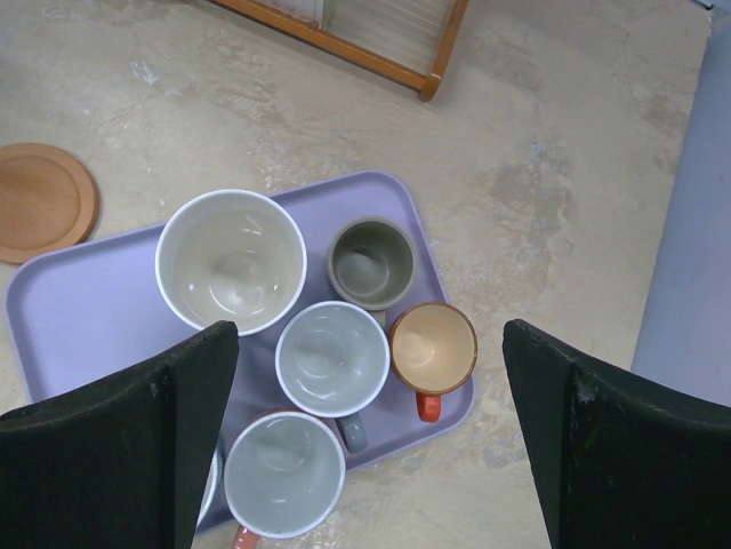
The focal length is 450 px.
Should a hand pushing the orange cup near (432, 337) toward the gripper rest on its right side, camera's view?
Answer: yes
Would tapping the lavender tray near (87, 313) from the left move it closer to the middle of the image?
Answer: yes
